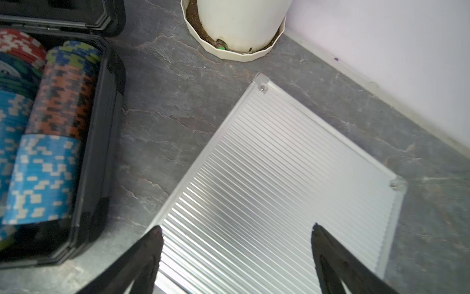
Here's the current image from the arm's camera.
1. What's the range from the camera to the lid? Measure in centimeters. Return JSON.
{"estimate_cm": 17.5}
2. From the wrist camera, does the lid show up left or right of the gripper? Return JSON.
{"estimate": "left"}
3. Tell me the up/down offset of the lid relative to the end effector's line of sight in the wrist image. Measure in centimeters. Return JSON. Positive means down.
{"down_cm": -12.3}
